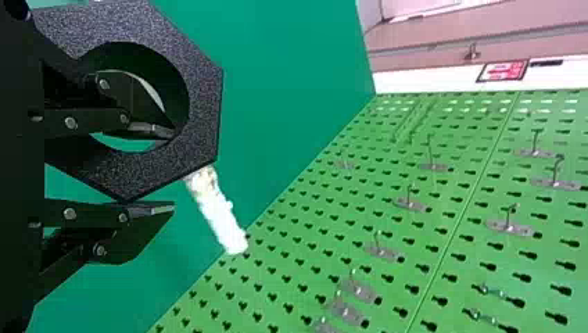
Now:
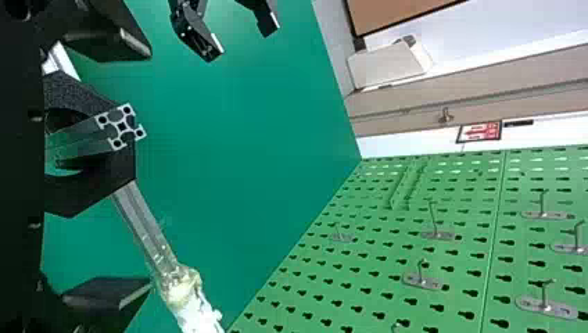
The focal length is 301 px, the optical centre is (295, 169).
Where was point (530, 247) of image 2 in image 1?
[512, 180]
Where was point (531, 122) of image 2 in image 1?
[560, 63]
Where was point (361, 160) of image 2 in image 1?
[375, 95]
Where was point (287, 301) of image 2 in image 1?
[292, 214]
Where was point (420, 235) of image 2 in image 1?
[417, 166]
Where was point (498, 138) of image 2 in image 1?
[520, 78]
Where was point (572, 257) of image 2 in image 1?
[546, 190]
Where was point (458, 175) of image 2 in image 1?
[466, 113]
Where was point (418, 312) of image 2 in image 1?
[401, 227]
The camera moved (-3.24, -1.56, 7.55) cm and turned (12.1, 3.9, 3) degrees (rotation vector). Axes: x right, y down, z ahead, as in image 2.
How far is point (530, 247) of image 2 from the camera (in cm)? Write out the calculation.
In image 1: (512, 180)
Lens distortion: small
With the camera's turn undone = (512, 180) rotated by (-12.1, -3.9, -3) degrees = (489, 232)
Disparity in x = 489 - 530 = -41 px
Pixels from centre = 489 - 295 = 194 px
Depth = (focal length * move right - pixels from centre * move ahead) / disparity = (301 * (-3.24) - 194 * 7.55) / (-41) = (-975.24 - 1464.7) / (-41) = -2439.94 / (-41) = 59.5 cm
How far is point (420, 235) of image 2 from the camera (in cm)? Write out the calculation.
In image 1: (417, 166)
Lens distortion: small
With the camera's turn undone = (417, 166) rotated by (-12.1, -3.9, -3) degrees = (397, 224)
Disparity in x = 397 - 420 = -23 px
Pixels from centre = 397 - 295 = 102 px
Depth = (focal length * move right - pixels from centre * move ahead) / disparity = (301 * (-3.24) - 102 * 7.55) / (-23) = (-975.24 - 770.1) / (-23) = -1745.34 / (-23) = 75.9 cm
